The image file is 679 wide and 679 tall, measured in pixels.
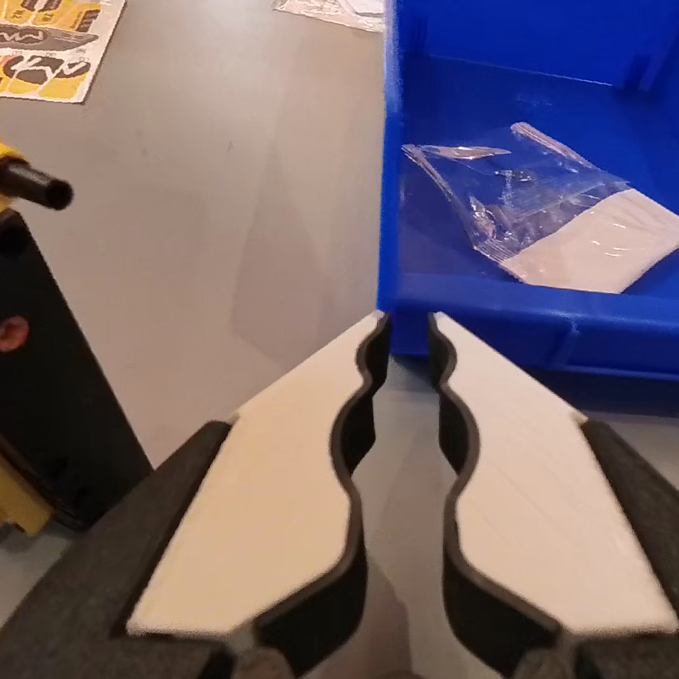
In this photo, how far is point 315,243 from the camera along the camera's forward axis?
257mm

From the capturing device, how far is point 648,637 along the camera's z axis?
0.056m

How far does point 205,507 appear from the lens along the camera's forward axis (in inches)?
3.21

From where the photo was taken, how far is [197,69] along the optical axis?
1.140 ft

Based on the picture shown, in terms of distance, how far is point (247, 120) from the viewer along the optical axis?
317 millimetres

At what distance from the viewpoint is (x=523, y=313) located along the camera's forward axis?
0.542ft

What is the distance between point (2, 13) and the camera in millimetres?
368
